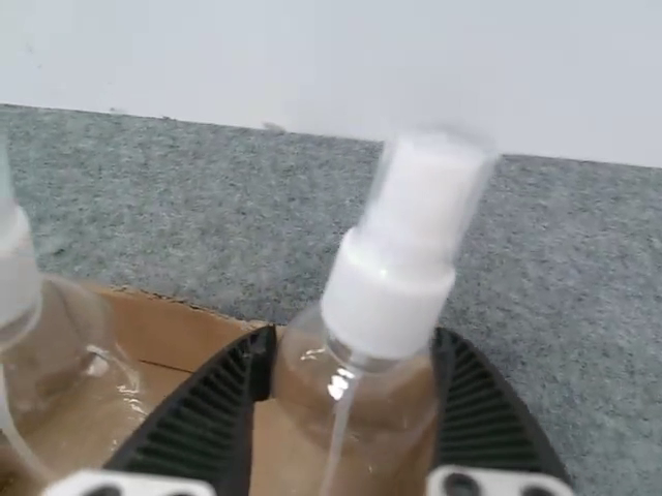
Distance of the spot at pixel x=114, y=253 from the lens?
[A] 437 mm
[B] 70 mm
[C] 237 mm
[D] 128 mm
C
So how far away from us is the spot at pixel x=479, y=377 in this picture?
[A] 71 mm
[B] 210 mm
[C] 146 mm
[D] 102 mm
D
For the spot at pixel x=372, y=147 and the spot at pixel x=488, y=394, which is farther from the camera?
[A] the spot at pixel x=488, y=394
[B] the spot at pixel x=372, y=147
B
what depth is the spot at pixel x=259, y=82 at
[A] 138 mm
[B] 299 mm
B
What's the depth of the spot at pixel x=291, y=189 in this frame?
[A] 468 mm
[B] 272 mm
B
How long would a straight line from the spot at pixel x=479, y=377 to the spot at pixel x=372, y=147 be?
[A] 62 mm
[B] 116 mm
[C] 402 mm
[D] 216 mm
D
Estimate how far from the lens the spot at pixel x=548, y=40 is.
[A] 273 mm
[B] 991 mm
[C] 644 mm
[D] 419 mm
A
